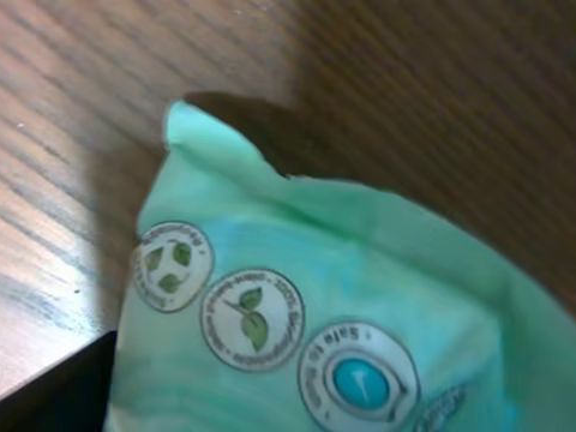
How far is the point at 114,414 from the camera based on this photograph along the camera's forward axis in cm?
6.4

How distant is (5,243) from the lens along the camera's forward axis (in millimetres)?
86

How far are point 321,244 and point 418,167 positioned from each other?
0.113ft

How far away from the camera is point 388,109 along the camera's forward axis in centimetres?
8.5

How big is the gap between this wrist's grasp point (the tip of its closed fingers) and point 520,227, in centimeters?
6.9

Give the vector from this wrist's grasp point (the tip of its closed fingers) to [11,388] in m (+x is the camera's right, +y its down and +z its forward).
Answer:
(-0.067, 0.011, 0.002)

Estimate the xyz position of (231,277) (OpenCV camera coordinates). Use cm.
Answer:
(-1.0, 1.0, 6.5)

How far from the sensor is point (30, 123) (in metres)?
0.08

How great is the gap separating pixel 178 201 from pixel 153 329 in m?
0.02

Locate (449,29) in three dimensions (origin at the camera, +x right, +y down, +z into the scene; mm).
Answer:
(33, -38, 81)

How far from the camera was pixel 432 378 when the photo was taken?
0.202 feet

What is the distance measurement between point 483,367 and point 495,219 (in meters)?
0.04

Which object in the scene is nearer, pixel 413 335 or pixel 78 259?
pixel 413 335

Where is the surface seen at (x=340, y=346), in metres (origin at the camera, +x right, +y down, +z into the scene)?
(0.008, 0.021, 0.062)

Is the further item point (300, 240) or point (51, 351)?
point (51, 351)

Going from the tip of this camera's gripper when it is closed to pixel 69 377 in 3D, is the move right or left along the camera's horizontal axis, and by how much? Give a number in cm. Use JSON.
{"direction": "left", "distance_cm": 3.4}

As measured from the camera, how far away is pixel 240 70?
0.08 metres

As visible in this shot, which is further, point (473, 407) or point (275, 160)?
point (275, 160)

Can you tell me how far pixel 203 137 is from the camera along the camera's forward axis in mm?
77

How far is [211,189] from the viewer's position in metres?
0.07

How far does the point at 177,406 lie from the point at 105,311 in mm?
43

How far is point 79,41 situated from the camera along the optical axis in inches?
2.99

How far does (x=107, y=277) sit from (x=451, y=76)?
0.295 ft

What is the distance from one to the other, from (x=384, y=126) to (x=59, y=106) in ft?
0.23
